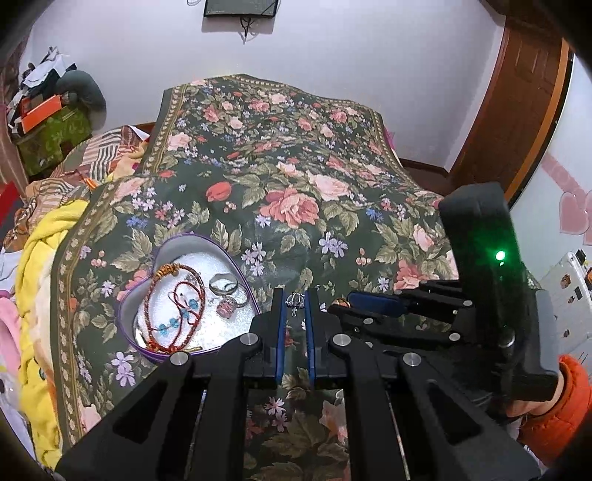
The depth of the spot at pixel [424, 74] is 44.9 in.
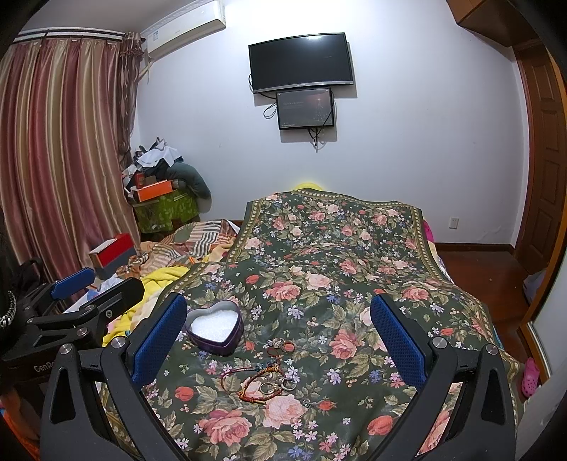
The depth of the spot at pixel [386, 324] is 3.6 in.
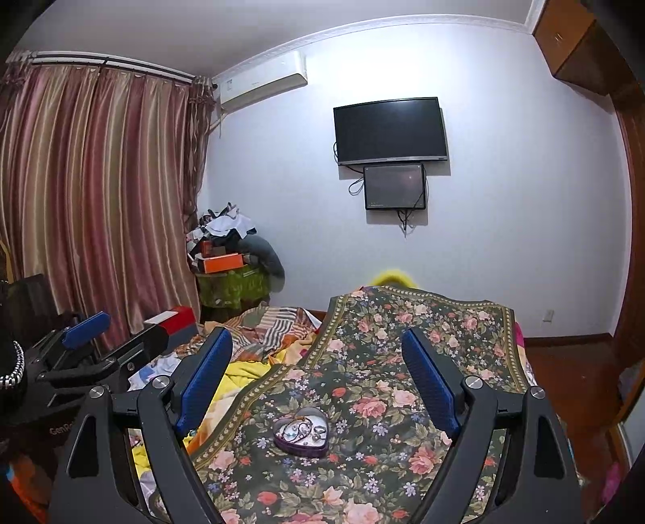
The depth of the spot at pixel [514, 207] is 45.0 in.
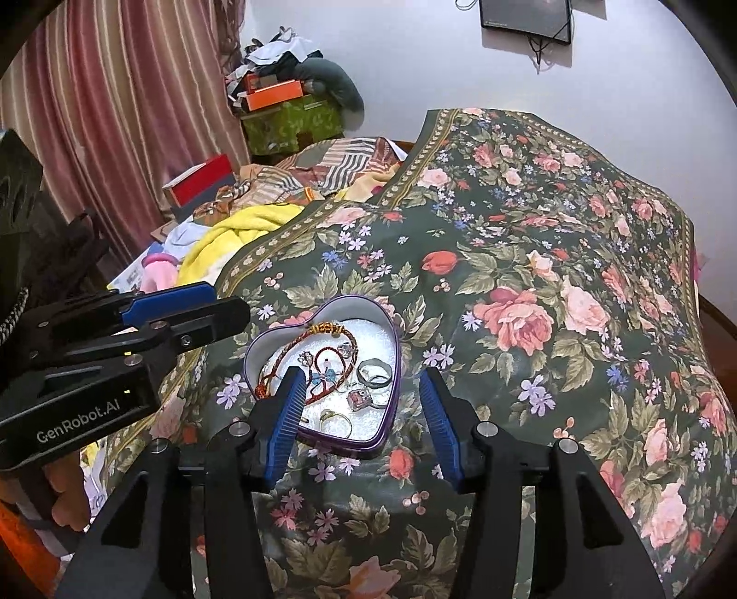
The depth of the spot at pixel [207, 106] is 44.8 in.
